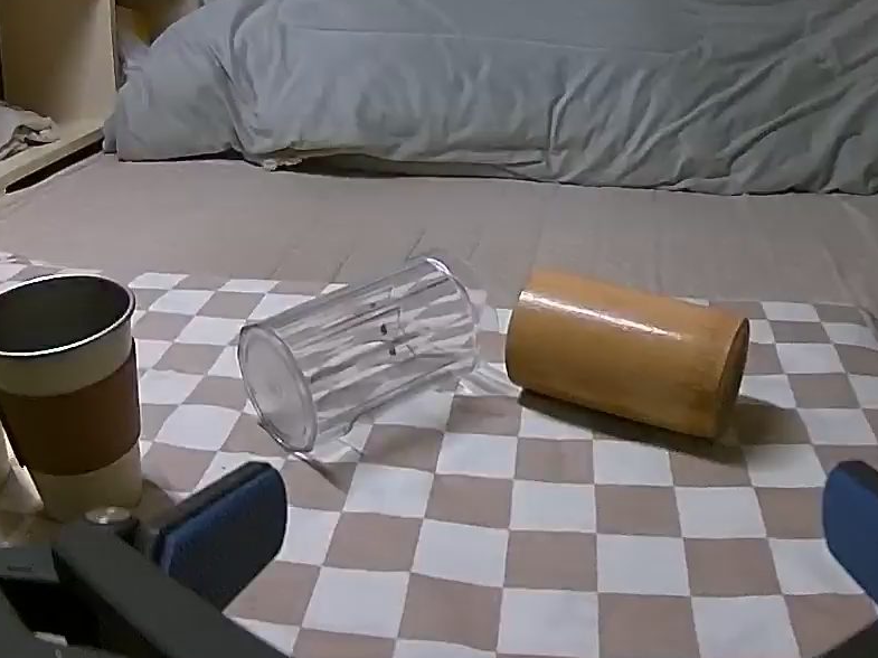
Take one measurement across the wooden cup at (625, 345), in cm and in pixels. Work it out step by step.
Actual span: about 6.6 cm
Edges: (610, 413), (639, 291)
Span in pixels = sqrt((639 - 610)^2 + (413 - 291)^2) = 125 px
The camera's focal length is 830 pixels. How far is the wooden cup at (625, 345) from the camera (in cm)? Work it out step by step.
Depth = focal length * actual span / span in pixels = 830 * 6.6 / 125 = 43.8 cm
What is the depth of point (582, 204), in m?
1.057
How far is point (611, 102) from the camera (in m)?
1.128
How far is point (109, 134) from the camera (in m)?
1.098
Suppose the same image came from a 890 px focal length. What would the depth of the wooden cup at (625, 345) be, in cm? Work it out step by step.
Depth = focal length * actual span / span in pixels = 890 * 6.6 / 125 = 47.0 cm
